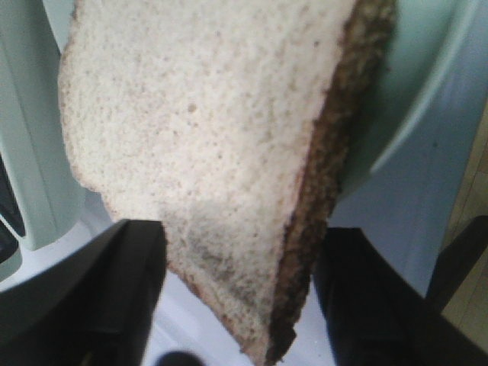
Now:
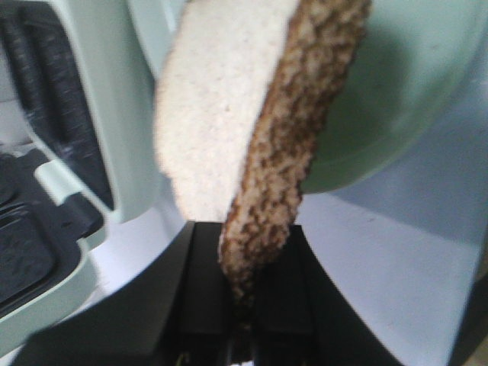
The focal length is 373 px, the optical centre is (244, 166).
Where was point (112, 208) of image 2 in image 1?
[23, 232]
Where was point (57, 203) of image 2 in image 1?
out of view
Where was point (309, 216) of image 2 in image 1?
hidden
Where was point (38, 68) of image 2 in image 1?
out of view
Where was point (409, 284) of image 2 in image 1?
hidden
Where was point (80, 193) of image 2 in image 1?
out of view
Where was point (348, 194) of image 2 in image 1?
hidden
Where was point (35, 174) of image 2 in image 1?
out of view
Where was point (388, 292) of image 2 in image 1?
hidden
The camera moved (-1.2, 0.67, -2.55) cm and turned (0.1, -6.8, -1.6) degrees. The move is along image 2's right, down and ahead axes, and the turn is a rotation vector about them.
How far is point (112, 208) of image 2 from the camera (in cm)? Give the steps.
In image 1: (23, 232)
Lens distortion: small
Corrected for the turn = (23, 232) rotated by (-0.1, 6.8, 1.6) degrees = (77, 223)
Shift in x = 77 - 112 = -35 px
Pixels from centre = 77 - 244 = -167 px
Depth = (focal length * move right - pixels from centre * move ahead) / shift = (373 * (-1.2) - (-167) * (-2.55)) / (-35) = (-447.6 - 425.85) / (-35) = -873.45 / (-35) = 25.0 cm
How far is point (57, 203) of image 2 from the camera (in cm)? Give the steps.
In image 1: out of view, so can't triangulate
Depth ~ 30.7 cm
